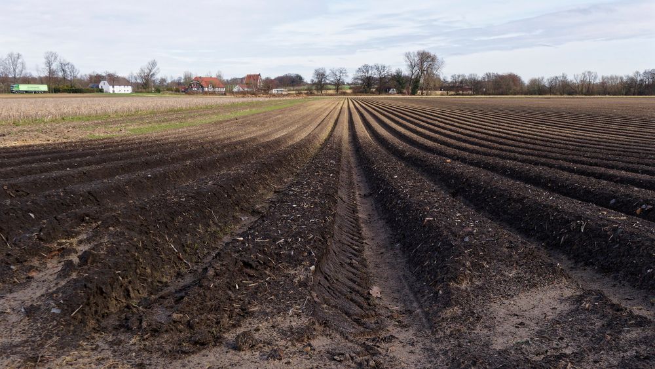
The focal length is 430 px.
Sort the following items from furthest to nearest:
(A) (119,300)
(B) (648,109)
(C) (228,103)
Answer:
(C) (228,103)
(B) (648,109)
(A) (119,300)

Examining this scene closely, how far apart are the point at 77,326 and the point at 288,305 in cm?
218

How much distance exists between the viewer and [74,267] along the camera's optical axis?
560 cm

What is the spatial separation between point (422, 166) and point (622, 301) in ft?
31.2

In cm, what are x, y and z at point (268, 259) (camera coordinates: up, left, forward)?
(-103, 81, 600)

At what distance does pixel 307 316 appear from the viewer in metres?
4.75

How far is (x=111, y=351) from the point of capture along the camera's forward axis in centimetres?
410

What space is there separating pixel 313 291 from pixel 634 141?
20968 millimetres

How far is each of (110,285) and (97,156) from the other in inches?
387

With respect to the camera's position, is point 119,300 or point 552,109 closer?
point 119,300

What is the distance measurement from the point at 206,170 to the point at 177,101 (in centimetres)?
3707

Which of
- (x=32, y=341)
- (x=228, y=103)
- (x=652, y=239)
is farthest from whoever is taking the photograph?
(x=228, y=103)

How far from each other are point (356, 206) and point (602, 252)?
5.11 meters

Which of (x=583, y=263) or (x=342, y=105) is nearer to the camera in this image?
(x=583, y=263)

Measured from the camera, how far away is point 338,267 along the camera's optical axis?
6.41 metres

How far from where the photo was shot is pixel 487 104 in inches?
2643

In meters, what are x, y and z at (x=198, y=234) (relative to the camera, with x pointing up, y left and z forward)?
(-0.86, 2.24, 7.52)

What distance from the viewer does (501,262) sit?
6.32 m

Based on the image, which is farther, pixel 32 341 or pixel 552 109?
pixel 552 109

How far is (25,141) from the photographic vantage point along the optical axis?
17.4m

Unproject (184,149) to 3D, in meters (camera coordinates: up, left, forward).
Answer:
(1.28, 5.27, 16.00)

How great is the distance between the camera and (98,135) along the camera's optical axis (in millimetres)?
20375

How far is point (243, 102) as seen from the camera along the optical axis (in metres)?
63.3
